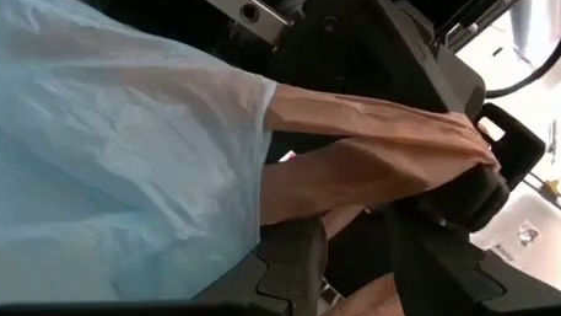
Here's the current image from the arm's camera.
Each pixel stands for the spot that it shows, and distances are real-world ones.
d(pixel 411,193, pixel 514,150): 11 cm
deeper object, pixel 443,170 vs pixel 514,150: Pixel 514,150
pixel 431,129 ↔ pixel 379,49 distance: 3 cm
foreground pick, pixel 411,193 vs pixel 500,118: Pixel 411,193
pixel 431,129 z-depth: 9 cm
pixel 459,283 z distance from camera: 6 cm
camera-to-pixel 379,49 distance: 11 cm
